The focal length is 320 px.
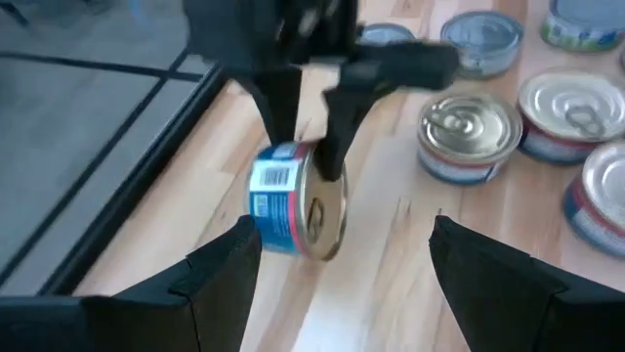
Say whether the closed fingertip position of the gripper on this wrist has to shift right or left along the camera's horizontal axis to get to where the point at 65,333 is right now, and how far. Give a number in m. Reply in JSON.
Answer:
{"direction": "left", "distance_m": 0.039}

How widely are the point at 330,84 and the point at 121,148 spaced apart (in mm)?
1699

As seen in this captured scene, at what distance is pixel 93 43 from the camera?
2.450 m

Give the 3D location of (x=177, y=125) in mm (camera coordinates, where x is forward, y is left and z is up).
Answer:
(389, 171, 66)

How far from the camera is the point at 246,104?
1.346 ft

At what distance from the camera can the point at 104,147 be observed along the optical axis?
1.748 meters

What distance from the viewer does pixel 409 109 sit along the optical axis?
0.356 meters

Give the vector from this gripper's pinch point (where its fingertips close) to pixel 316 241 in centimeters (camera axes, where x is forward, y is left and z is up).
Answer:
(10.3, 0.9, -2.2)

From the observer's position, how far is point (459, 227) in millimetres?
94

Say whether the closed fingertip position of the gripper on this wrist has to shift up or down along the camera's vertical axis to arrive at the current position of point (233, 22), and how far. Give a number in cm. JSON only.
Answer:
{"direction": "up", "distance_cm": 8.7}

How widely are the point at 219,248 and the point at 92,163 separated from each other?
1998 millimetres

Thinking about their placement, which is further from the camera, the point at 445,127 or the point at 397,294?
the point at 445,127

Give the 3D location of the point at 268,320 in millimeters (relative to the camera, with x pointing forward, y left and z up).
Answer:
(260, 39, -116)

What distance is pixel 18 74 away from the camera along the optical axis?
2376 millimetres

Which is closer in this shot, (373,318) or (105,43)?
(373,318)

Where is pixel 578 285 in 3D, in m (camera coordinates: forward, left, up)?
(0.061, -0.051, -0.021)

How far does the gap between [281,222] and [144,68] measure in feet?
7.731

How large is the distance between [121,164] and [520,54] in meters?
1.789

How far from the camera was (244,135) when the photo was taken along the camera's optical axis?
381 mm

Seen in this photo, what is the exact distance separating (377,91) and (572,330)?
0.136 m

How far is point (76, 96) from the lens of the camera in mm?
2084

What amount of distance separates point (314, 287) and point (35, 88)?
2.894 metres

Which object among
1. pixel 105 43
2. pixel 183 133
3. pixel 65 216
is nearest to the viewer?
pixel 183 133

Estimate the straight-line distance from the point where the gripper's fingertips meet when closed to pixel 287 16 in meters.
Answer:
0.098

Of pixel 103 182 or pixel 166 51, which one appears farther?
pixel 166 51

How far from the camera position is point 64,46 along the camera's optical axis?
2.499 metres

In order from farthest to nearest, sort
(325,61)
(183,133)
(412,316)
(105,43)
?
(105,43), (183,133), (412,316), (325,61)
